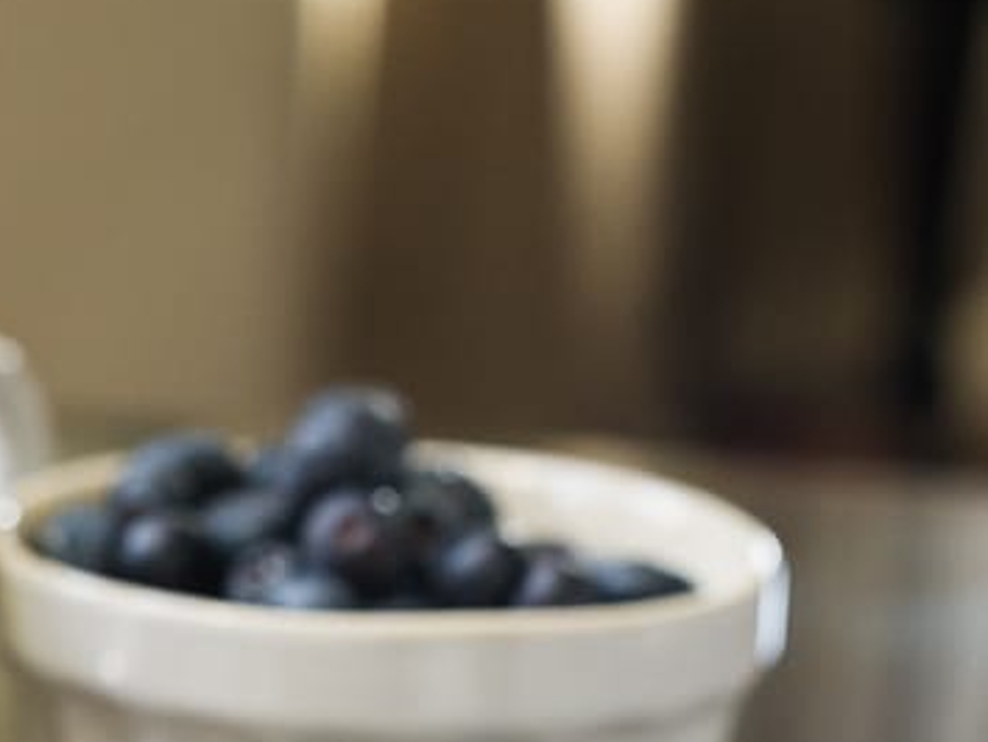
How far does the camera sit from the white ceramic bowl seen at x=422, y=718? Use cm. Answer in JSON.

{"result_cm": 55.8}

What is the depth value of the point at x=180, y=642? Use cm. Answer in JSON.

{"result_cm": 56.1}

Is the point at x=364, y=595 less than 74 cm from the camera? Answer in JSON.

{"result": true}

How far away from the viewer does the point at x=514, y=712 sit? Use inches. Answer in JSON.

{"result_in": 22.0}

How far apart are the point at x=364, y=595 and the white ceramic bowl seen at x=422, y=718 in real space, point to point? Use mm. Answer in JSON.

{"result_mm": 24}

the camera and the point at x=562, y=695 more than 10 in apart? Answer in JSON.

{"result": true}

